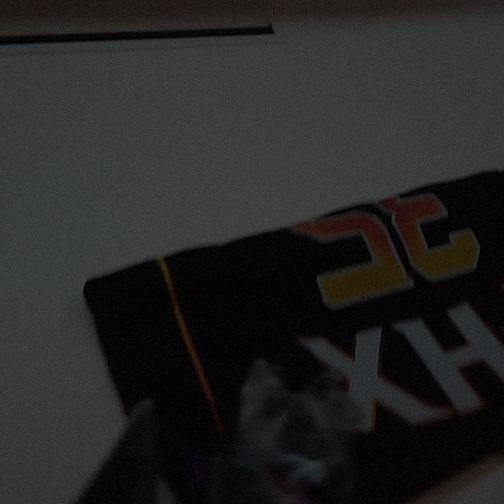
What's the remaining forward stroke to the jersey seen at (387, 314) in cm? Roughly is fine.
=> ~25 centimeters
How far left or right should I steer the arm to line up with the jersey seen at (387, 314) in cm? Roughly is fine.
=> Right 11 centimeters
